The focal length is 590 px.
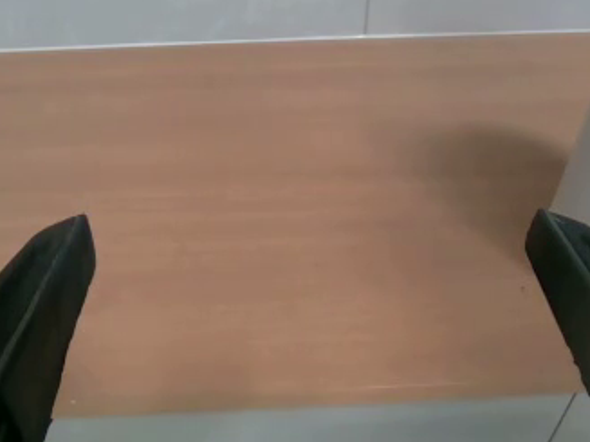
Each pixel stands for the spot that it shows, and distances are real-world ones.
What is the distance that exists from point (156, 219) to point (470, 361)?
290 mm

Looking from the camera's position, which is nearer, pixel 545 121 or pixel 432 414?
pixel 432 414

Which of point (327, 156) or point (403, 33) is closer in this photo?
point (327, 156)

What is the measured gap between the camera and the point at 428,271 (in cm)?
47.6

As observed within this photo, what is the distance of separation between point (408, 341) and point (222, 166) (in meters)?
0.273

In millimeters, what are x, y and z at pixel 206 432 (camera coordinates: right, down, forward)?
(-63, 149, 404)

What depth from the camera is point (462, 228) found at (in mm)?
522

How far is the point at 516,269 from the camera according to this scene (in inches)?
18.90

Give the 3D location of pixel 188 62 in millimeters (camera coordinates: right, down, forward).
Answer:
(-144, -214, 796)

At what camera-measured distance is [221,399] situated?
374 millimetres

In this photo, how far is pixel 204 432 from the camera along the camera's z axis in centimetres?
40.3

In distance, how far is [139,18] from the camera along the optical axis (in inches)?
32.23

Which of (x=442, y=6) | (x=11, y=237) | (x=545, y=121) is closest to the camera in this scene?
(x=11, y=237)

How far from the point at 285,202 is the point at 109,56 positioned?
41.8 cm

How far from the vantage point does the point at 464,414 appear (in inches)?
16.74

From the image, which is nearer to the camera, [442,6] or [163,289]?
[163,289]

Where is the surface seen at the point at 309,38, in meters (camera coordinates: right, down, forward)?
(0.020, -0.264, 0.865)

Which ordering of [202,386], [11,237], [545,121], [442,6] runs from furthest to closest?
[442,6] → [545,121] → [11,237] → [202,386]

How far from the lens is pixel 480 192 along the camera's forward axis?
0.565m

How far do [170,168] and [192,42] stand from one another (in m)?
0.332

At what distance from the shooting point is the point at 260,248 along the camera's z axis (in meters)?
0.493

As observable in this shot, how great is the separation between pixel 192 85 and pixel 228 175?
0.215m

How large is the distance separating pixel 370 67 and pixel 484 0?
0.209m
